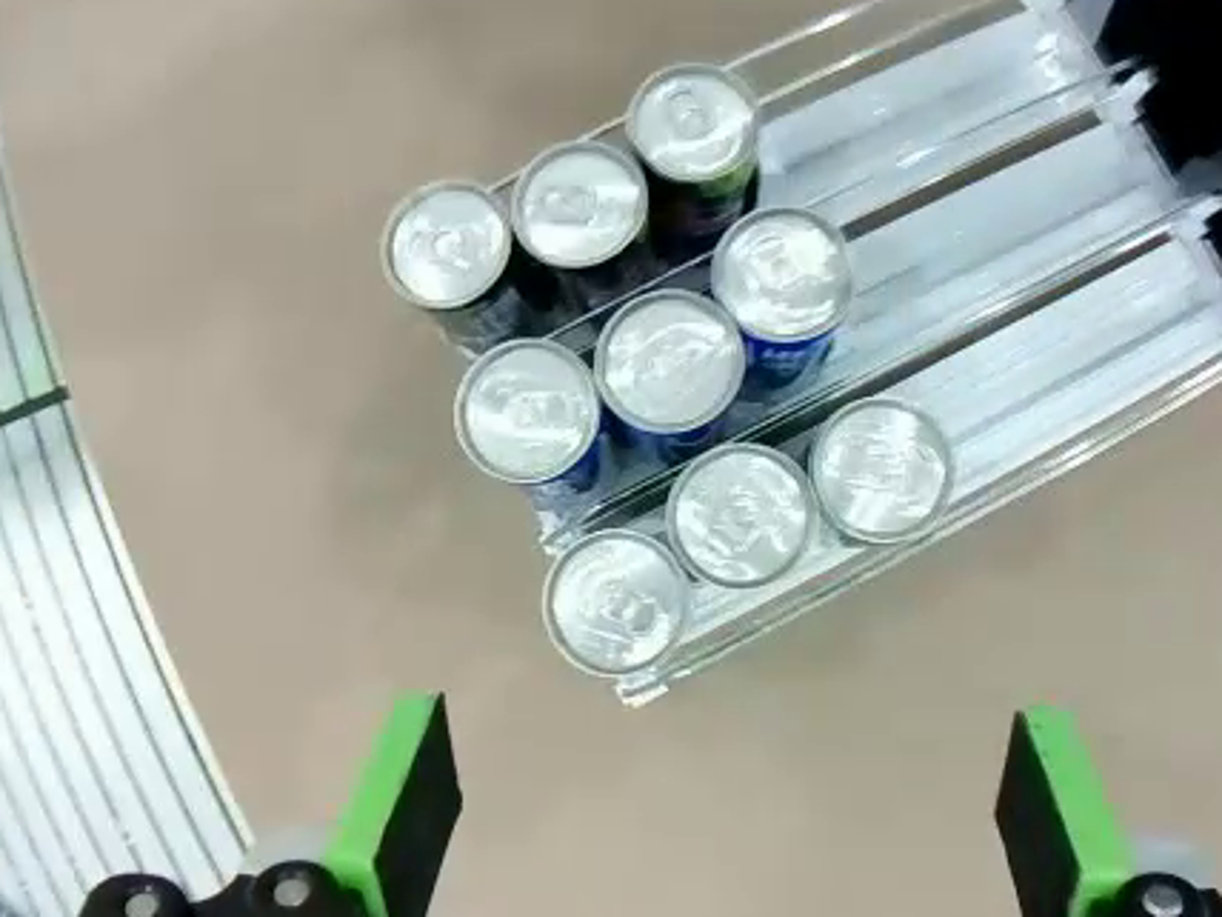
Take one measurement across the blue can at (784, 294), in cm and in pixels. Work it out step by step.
Real span ≈ 4.5 cm
Edge pixels: (733, 313), (848, 271)
Span in the image = sqrt((848 - 733)^2 + (313 - 271)^2) = 122 px
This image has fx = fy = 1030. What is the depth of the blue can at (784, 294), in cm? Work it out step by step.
Distance from the camera = focal length * real span / span in the image = 1030 * 4.5 / 122 = 38.0 cm
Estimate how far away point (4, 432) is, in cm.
63.7
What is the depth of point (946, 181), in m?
0.513
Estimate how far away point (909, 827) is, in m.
0.480
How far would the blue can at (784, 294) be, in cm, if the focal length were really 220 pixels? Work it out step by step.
Distance from the camera = focal length * real span / span in the image = 220 * 4.5 / 122 = 8.1 cm
